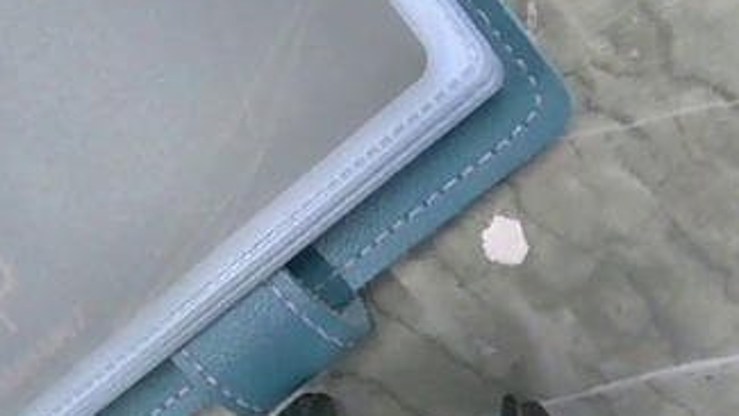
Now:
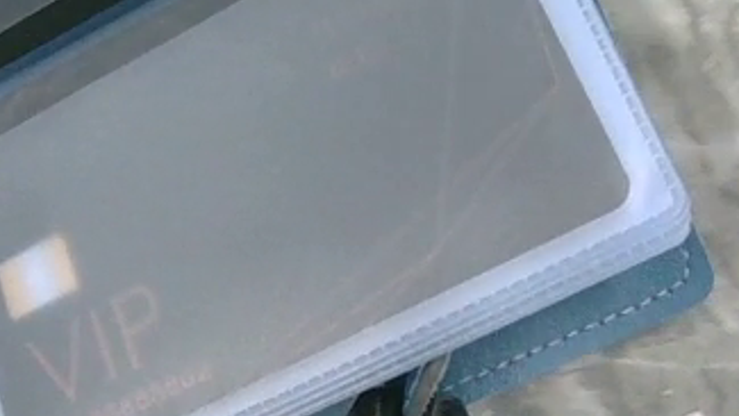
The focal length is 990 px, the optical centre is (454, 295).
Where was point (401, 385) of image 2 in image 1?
moved
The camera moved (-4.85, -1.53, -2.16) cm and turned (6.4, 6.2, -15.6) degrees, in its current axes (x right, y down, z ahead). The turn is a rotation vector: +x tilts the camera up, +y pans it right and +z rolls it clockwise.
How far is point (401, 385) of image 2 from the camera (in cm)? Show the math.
Same point in image 1: it moved, so can't triangulate
Depth by eye ≈ 13.3 cm
